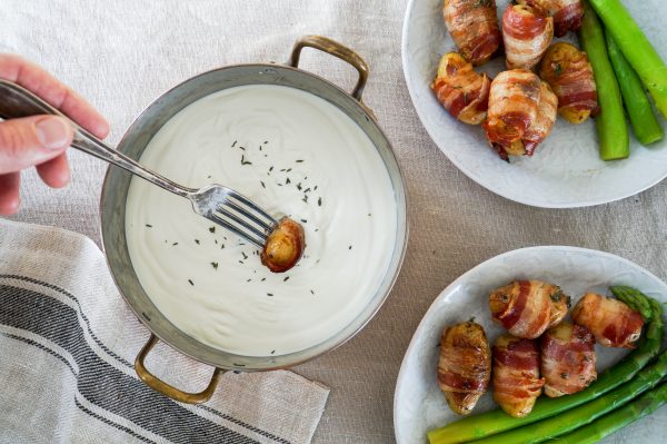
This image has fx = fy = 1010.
estimated 3D distance, the creamy white sauce at (239, 270) to the fork tines at (245, 219) (cm) = 4.3
the green asparagus spear at (634, 97) distance from lens (cm) = 79.7
the pan handle at (169, 387) depth value (cm) = 70.4
Euclidean distance the small potato at (570, 81) to the bacon-wrapped potato at (464, 365) (cm) = 23.4
distance the pan handle at (169, 387) to the green asparagus spear at (634, 97) (cm) = 42.3
the small potato at (570, 81) depth from viewpoint (cm) = 77.8
